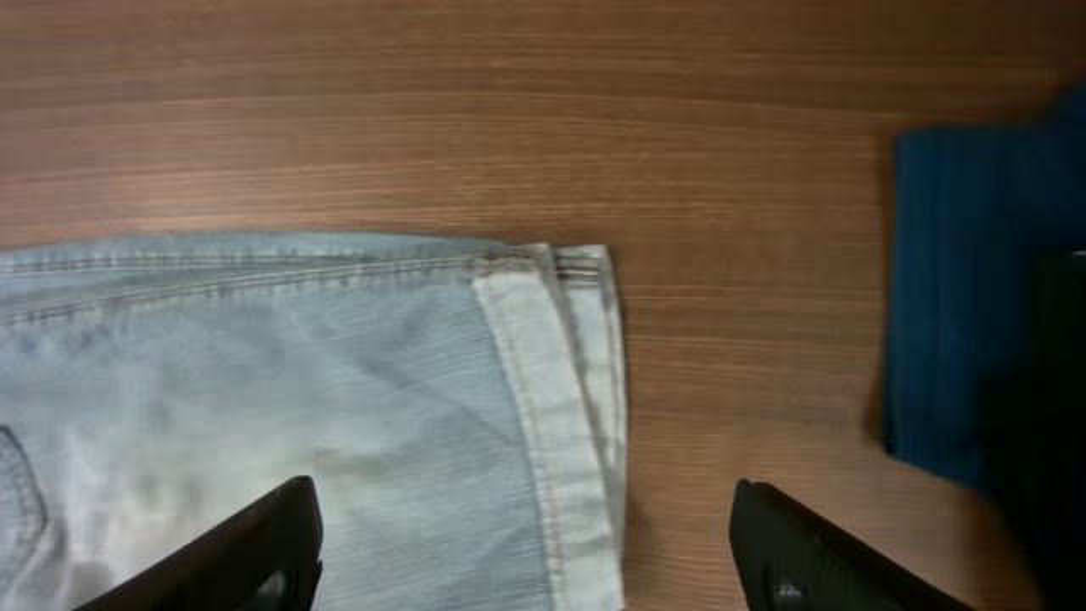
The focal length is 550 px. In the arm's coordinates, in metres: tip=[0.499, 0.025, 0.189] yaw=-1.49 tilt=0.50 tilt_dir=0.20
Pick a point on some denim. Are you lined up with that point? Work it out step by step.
Denim: at (382, 364)
Going straight down, the gripper lands at: (563, 394)
Gap right in the image ~ -0.099 m
Gap up in the image ~ 0.016 m
Image right, in the arm's axes = (cos(yaw), sin(yaw)) = (cos(-1.49), sin(-1.49)) = (0.081, -0.997)
Image up, in the arm's axes = (-sin(yaw), cos(yaw)) = (0.997, 0.081)
Move = gap right * image right + gap up * image up = -0.099 * (0.081, -0.997) + 0.016 * (0.997, 0.081) = (0.008, 0.100) m
New position = tip + move = (0.499, 0.025) + (0.008, 0.100) = (0.507, 0.125) m
Distance to move = sqrt(0.008**2 + 0.100**2) = 0.100 m
Lined up (within 0.02 m)? 0.100 >= 0.02, so no
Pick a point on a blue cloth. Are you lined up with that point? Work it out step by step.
Blue cloth: at (990, 179)
Going straight down, the gripper lands at: (563, 394)
Gap right in the image ~ 0.208 m
Gap up in the image ~ 0.108 m
Image right, in the arm's axes = (cos(yaw), sin(yaw)) = (cos(-1.49), sin(-1.49)) = (0.081, -0.997)
Image up, in the arm's axes = (-sin(yaw), cos(yaw)) = (0.997, 0.081)
Move = gap right * image right + gap up * image up = 0.208 * (0.081, -0.997) + 0.108 * (0.997, 0.081) = (0.125, -0.199) m
New position = tip + move = (0.499, 0.025) + (0.125, -0.199) = (0.624, -0.174) m
Distance to move = sqrt(0.125**2 + (-0.199)**2) = 0.235 m
Lined up (within 0.02 m)? 0.235 >= 0.02, so no
